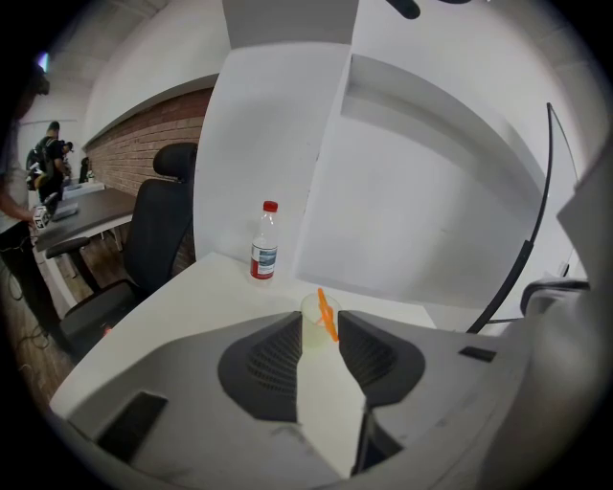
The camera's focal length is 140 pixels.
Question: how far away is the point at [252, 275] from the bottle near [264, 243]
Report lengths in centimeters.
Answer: 9.7

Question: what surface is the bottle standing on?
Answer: a white tabletop

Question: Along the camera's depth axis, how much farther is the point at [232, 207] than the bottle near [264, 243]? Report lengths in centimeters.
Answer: 6.3

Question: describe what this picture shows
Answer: A wrist or hand-held camera looks past dark gripper fingers at an orange object and a red-capped bottle on a table, with an office chair and people off to the left.

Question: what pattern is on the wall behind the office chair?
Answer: reddish-brown brick

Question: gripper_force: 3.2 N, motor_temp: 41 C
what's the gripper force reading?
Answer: 3.2 N

